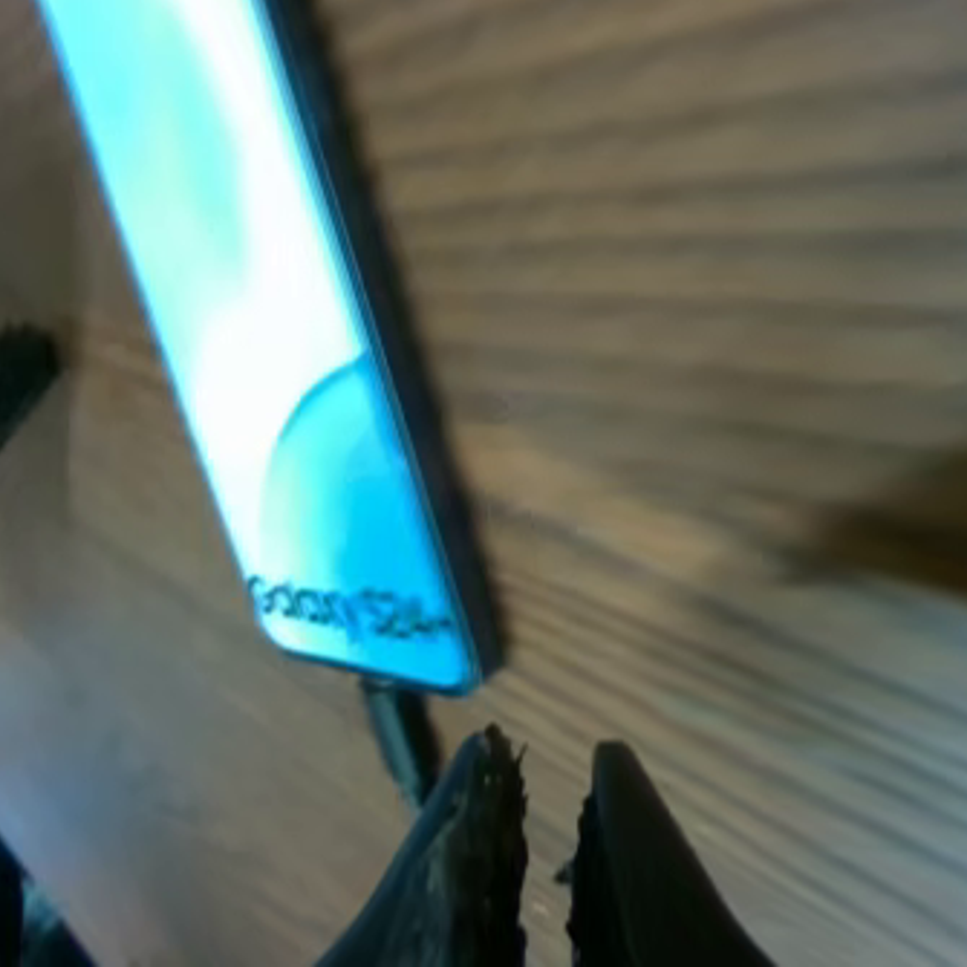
fingers-to-phone at (246, 336) vertical offset, tool frame (inches; positive means down)	-0.8
sideways alignment to the phone at (246, 336) (inches; use signs: + is right)	-2.2
